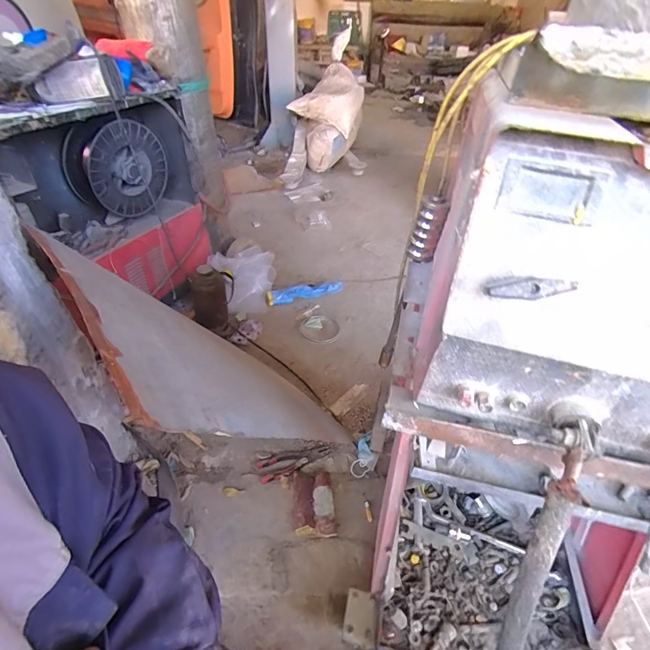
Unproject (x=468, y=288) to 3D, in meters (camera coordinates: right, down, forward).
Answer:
(0.127, -0.032, 0.341)

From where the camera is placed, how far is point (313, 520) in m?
0.870

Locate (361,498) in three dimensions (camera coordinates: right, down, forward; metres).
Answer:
(0.087, 0.421, 0.934)

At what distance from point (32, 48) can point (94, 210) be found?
417 millimetres

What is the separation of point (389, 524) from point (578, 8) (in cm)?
76.6

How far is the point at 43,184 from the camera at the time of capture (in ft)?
3.511

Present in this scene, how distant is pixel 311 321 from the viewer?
146.2 cm

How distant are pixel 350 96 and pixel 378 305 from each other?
5.771 ft

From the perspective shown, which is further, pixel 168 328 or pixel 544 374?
pixel 168 328

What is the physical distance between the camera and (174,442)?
1056 mm

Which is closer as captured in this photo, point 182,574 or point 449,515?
point 182,574

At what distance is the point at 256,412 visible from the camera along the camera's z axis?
2.228 ft

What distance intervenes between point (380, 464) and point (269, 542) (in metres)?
0.328

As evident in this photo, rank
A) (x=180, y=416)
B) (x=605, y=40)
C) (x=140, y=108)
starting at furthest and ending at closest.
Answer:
(x=140, y=108), (x=180, y=416), (x=605, y=40)

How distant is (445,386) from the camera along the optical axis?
15.34 inches

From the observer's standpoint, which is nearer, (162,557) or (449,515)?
(162,557)

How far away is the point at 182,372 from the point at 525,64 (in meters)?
0.541

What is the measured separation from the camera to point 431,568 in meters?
0.724

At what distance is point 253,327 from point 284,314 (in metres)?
0.152

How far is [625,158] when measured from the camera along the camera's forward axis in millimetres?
302

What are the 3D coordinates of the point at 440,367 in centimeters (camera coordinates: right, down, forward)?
(11.2, 4.1, 37.5)

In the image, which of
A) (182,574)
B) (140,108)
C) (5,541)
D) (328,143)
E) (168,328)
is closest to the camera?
(5,541)

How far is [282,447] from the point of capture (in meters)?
1.048
